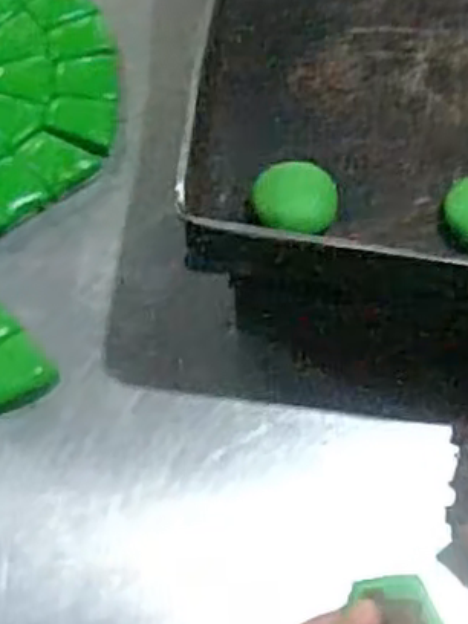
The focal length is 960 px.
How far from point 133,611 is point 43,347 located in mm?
191

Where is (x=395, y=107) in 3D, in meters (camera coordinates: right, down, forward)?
(0.109, -0.139, 0.667)

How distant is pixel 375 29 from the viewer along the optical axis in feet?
2.278

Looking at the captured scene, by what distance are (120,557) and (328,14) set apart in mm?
404

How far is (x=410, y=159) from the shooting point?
2.121 ft

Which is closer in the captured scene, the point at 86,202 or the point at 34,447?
the point at 34,447

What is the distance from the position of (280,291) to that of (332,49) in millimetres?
180

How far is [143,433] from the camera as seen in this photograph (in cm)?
63.1

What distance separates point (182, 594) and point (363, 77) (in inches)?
14.52

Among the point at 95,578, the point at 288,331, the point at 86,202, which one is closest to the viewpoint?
the point at 95,578

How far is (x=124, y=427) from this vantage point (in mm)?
632

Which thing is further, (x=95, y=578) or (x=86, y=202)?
(x=86, y=202)

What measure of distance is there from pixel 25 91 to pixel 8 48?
48mm

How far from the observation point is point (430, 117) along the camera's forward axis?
26.20 inches

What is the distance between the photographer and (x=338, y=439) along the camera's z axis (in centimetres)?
63.2

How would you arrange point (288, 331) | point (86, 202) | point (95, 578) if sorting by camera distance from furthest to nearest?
point (86, 202)
point (288, 331)
point (95, 578)

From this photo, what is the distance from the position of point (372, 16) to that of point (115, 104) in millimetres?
207

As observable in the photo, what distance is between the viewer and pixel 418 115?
66.6cm

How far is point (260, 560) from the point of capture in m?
0.588

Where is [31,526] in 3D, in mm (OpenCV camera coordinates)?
(-130, 138, 602)

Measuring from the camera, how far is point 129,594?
578 mm

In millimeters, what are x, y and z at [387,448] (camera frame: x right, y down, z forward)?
(99, 89, 626)

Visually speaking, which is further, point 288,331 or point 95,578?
point 288,331
